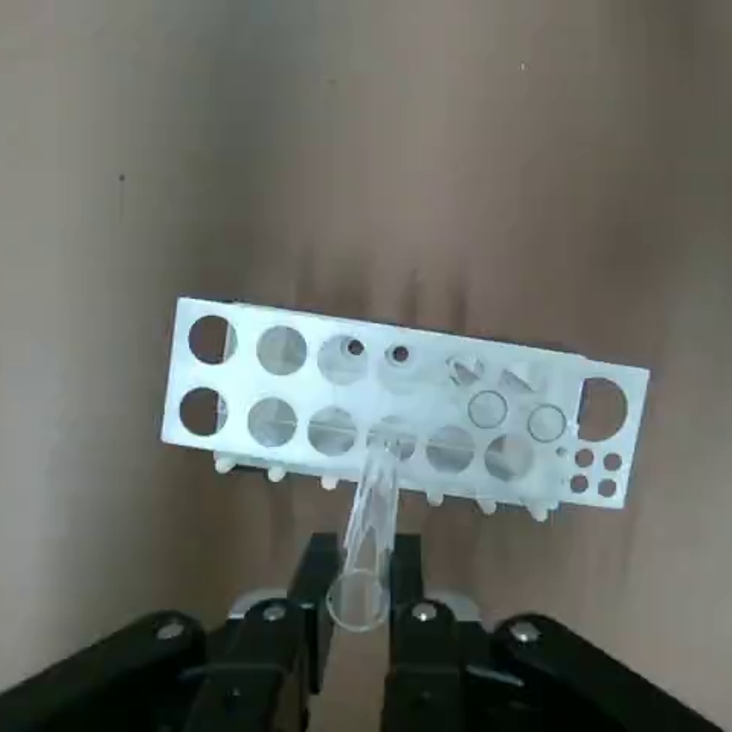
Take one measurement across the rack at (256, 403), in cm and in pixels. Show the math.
Real size ≈ 22.1 cm
Edges: (168, 378), (635, 448)
Apparent size = √((635 − 168)² + (448 − 378)²) = 472 px
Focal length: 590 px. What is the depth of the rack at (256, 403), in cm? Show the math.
Depth = focal length × real size ÷ apparent size = 590 × 22.1 ÷ 472 = 27.6 cm
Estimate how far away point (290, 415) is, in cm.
28.3
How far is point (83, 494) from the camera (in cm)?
37.6
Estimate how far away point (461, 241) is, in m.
0.363
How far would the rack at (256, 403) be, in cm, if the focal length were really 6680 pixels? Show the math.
Depth = focal length × real size ÷ apparent size = 6680 × 22.1 ÷ 472 = 312.8 cm
